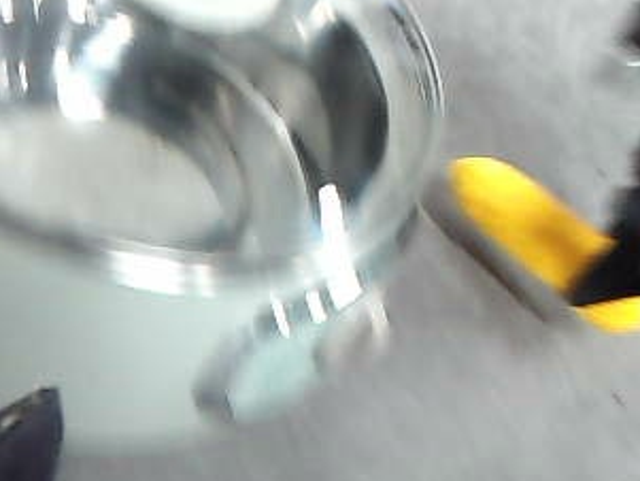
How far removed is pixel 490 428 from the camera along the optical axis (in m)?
0.499

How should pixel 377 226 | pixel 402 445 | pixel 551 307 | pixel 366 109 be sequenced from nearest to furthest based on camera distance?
pixel 377 226 < pixel 366 109 < pixel 402 445 < pixel 551 307

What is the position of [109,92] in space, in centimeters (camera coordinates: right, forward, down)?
(-10.6, 49.5, -7.5)

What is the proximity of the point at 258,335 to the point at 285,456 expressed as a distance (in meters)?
0.120

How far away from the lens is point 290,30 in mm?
468

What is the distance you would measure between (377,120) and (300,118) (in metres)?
0.066

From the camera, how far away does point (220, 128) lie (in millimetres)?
498

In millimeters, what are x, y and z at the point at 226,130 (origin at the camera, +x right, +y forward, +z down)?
(-48, 497, -56)

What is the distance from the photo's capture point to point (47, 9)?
451 mm

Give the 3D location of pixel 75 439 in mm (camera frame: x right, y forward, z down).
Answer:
(-94, 383, 77)

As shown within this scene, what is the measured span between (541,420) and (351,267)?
21.0 centimetres

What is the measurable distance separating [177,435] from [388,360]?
140mm

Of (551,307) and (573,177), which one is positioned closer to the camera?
(551,307)

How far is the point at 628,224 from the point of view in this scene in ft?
1.527

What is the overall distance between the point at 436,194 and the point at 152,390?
280 millimetres

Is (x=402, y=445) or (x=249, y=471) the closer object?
(x=249, y=471)

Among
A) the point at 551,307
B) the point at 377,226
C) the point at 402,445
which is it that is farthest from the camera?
the point at 551,307

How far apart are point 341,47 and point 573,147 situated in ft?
0.908

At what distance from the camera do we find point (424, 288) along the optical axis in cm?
54.0

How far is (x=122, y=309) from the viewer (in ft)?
1.042

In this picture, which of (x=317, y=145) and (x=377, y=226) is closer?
(x=377, y=226)

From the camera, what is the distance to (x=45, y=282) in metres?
0.310

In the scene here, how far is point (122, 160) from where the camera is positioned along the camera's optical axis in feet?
1.622
